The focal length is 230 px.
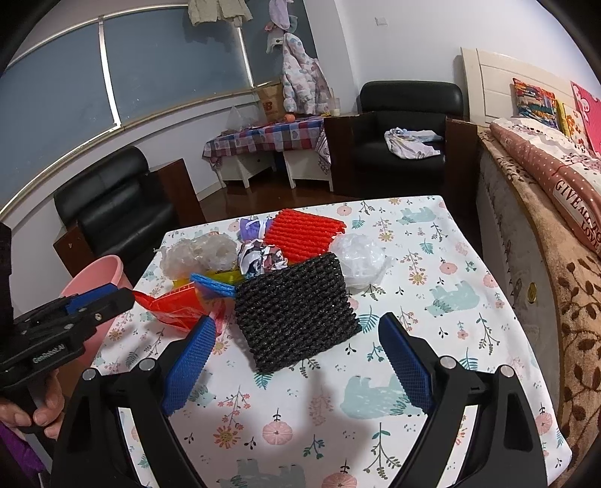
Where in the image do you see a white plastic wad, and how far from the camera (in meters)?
(359, 259), 0.215 meters

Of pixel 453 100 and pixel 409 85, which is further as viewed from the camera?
pixel 409 85

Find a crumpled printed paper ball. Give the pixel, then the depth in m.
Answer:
(261, 258), 0.207 m

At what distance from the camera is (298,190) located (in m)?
1.737

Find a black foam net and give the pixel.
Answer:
(292, 311)

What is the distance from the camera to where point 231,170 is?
6.684 feet

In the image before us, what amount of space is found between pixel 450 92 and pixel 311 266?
5.801 ft

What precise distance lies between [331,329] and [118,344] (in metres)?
0.272

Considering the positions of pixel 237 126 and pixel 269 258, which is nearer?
pixel 269 258

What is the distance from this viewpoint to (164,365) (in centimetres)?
7.0

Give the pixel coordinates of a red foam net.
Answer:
(302,235)

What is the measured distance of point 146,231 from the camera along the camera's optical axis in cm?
104.8

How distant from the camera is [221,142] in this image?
5.981ft

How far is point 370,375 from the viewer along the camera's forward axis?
159mm

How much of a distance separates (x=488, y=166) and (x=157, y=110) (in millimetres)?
2290

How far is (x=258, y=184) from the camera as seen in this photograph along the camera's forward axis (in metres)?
2.055

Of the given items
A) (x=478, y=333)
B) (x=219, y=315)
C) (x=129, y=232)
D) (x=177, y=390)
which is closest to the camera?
(x=177, y=390)

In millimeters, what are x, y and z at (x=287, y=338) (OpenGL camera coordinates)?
(-9, -67, -178)

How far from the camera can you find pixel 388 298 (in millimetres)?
217

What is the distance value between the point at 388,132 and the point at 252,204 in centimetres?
110.8

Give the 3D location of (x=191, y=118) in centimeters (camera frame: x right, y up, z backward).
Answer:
(-99.2, 126.5, -170.9)
